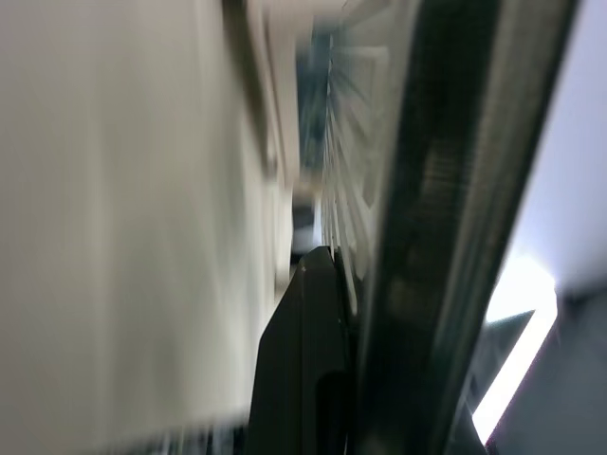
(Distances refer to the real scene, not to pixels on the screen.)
Question: Find the distance between pixel (263,370) and pixel (479,234). No need to be exact.
Answer: 4 cm.

Question: From the camera, how far is pixel (263,370)? No need to be exact.
Answer: 6 cm.

Question: Quick one: depth of pixel (301,282)? No need to be exact.
Answer: 7 cm.

Question: Checking: how far is pixel (301,282) from pixel (497,200)? No need to be exact.
Answer: 4 cm.

Question: What's the depth to pixel (339,351)? No need to be exact.
Answer: 6 cm.

Question: What distance separates pixel (479,234) from the camera? No need to be exact.
Answer: 5 cm.

